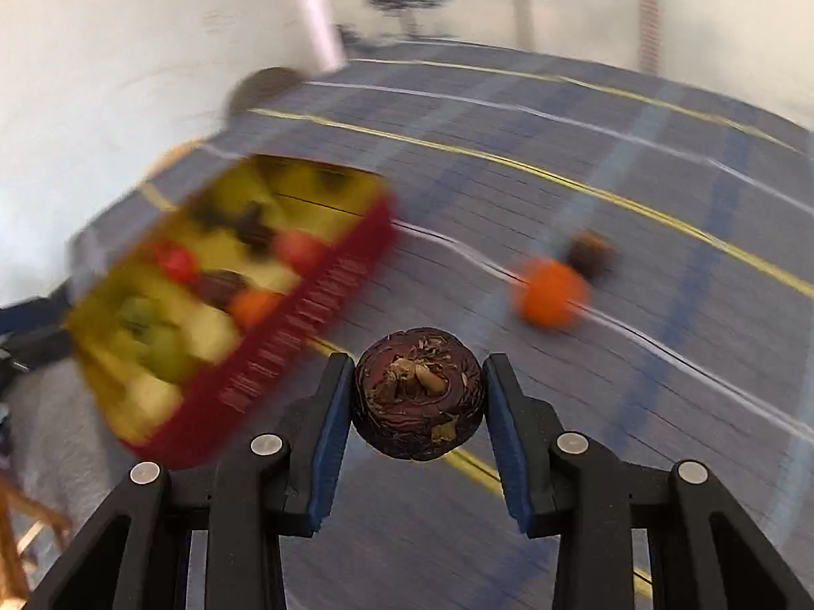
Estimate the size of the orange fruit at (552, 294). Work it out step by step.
Real size ~ 3.7 cm
Edge pixels: (545, 328), (560, 261)
Size in pixels = sqrt((560 - 545)**2 + (328 - 261)**2) = 69 px
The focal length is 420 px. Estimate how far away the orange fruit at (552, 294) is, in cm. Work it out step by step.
Depth = focal length * real size / size in pixels = 420 * 3.7 / 69 = 22.5 cm
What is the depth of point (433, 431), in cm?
10.1
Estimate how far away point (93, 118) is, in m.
1.19
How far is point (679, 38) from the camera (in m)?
0.62
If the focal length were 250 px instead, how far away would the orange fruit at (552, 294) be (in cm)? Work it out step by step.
Depth = focal length * real size / size in pixels = 250 * 3.7 / 69 = 13.4 cm
